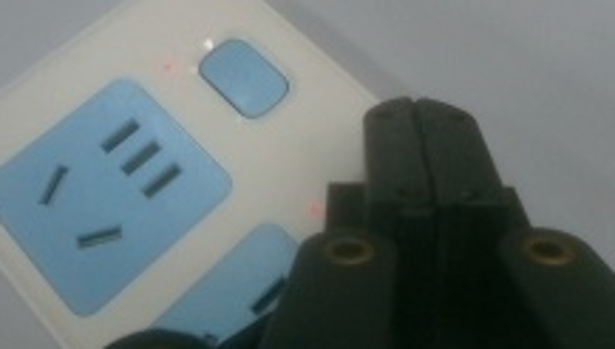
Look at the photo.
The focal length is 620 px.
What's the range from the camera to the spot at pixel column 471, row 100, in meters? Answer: Close to 0.152 m.
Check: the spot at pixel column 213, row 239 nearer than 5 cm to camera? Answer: No.
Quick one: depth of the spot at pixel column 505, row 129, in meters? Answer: Somewhere near 0.149 m.
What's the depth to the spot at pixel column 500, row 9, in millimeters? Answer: Its depth is about 161 mm.
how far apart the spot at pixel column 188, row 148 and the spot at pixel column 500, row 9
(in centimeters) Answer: Looks like 9.5 cm.
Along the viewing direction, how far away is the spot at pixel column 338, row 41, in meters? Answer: The spot at pixel column 338, row 41 sits about 0.159 m away.
